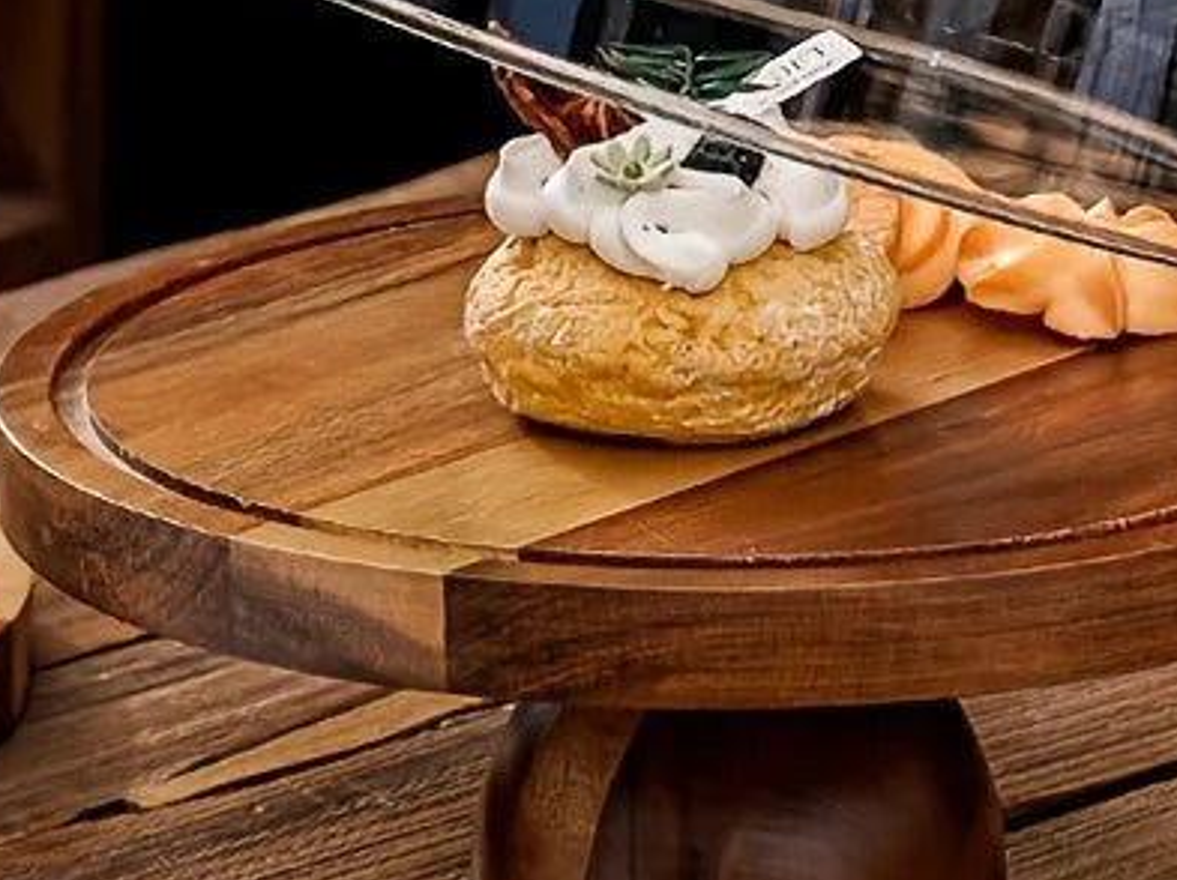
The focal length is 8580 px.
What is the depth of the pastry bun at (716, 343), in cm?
164.3
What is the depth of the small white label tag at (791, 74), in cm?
157.9
